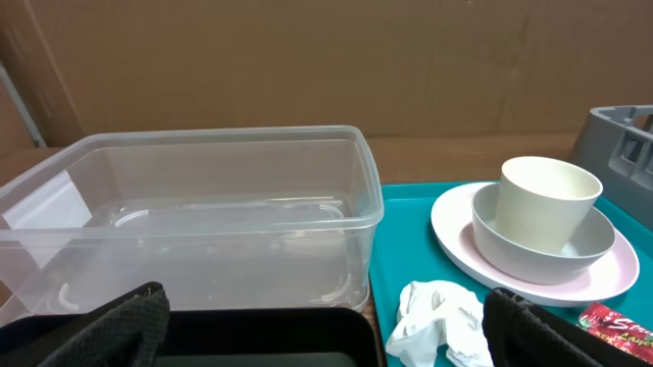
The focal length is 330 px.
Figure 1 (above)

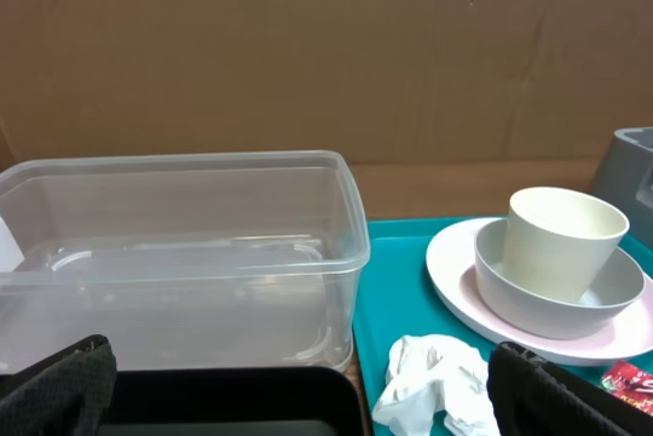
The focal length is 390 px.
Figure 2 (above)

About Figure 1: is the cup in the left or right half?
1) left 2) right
2
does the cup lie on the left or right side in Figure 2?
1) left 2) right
2
